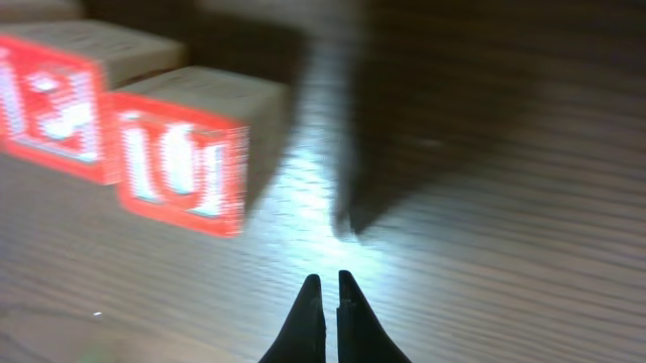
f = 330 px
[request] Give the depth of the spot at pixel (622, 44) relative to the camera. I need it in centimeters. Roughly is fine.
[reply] 7 centimeters
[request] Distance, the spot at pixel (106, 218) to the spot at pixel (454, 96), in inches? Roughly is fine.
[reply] 5 inches
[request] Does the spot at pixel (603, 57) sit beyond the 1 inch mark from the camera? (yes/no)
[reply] yes
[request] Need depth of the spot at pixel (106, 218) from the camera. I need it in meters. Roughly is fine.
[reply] 0.13 meters
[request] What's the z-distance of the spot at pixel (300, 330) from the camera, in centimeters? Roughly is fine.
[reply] 6 centimeters
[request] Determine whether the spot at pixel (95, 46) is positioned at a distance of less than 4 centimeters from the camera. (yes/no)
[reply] no
